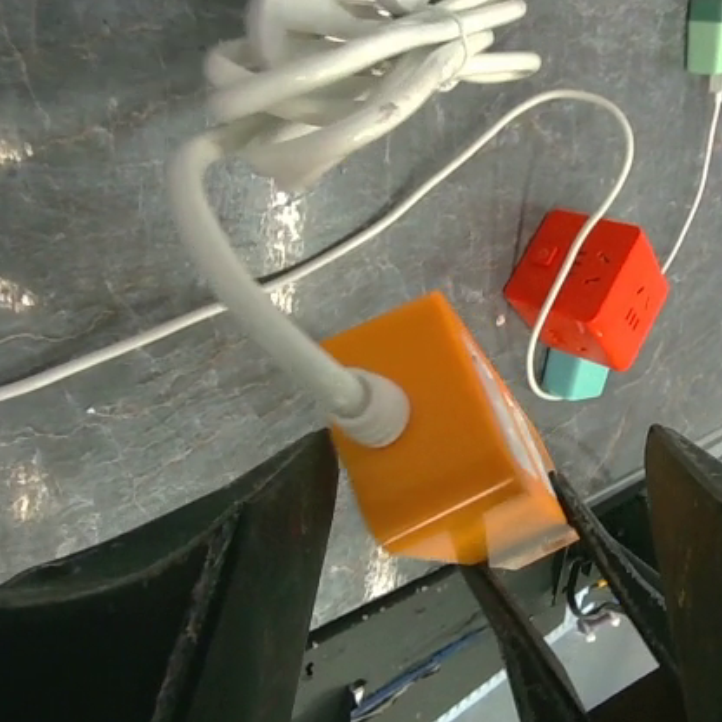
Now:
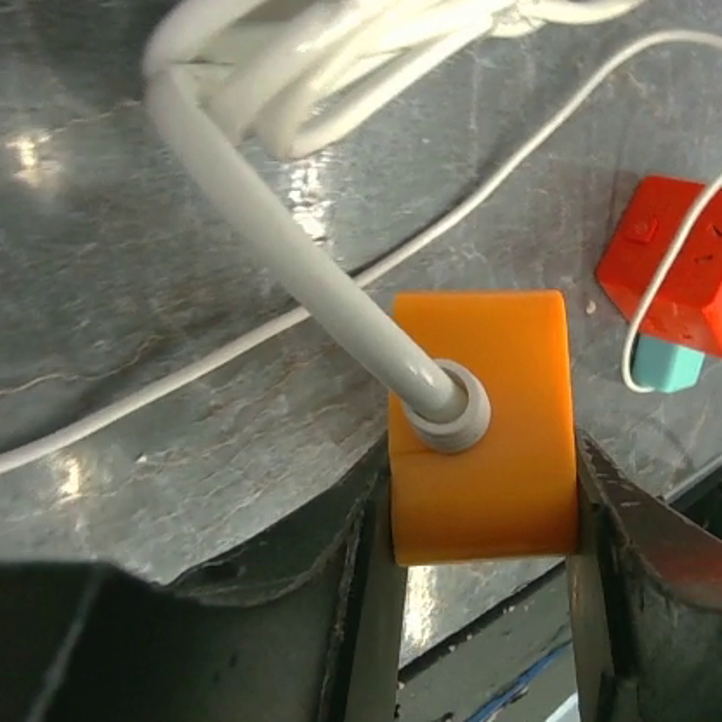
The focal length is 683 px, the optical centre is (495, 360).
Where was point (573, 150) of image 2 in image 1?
[481, 184]
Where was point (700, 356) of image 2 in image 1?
[602, 369]
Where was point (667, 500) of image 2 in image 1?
[586, 505]
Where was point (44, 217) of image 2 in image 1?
[24, 211]
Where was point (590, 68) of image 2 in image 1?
[496, 117]
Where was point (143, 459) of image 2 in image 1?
[91, 410]
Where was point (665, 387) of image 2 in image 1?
[570, 396]
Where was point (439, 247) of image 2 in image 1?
[356, 257]
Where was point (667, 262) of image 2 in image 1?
[560, 282]
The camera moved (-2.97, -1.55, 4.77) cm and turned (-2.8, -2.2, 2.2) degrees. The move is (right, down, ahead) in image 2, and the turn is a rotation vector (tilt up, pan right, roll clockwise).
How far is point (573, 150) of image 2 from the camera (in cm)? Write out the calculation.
Match in image 1: (481, 184)
Lens distortion: small
Without the rotation = (481, 184) rotated by (2.8, 2.2, -2.2) degrees = (500, 148)
Parallax in x = 500 − 573 = -73 px
Pixels from centre = 500 − 495 = 5 px
Depth = (focal length × move right − pixels from centre × move ahead) / parallax = (683 × (-2.97) − 5 × 4.77) / (-73) = (-2028.51 − 23.85) / (-73) = -2052.36 / (-73) = 28.1 cm
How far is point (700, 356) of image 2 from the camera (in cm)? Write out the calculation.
Match in image 1: (602, 369)
Lens distortion: small
Without the rotation = (602, 369) rotated by (2.8, 2.2, -2.2) degrees = (629, 331)
Parallax in x = 629 − 700 = -71 px
Pixels from centre = 629 − 495 = 134 px
Depth = (focal length × move right − pixels from centre × move ahead) / parallax = (683 × (-2.97) − 134 × 4.77) / (-71) = (-2028.51 − 639.18) / (-71) = -2667.69 / (-71) = 37.6 cm
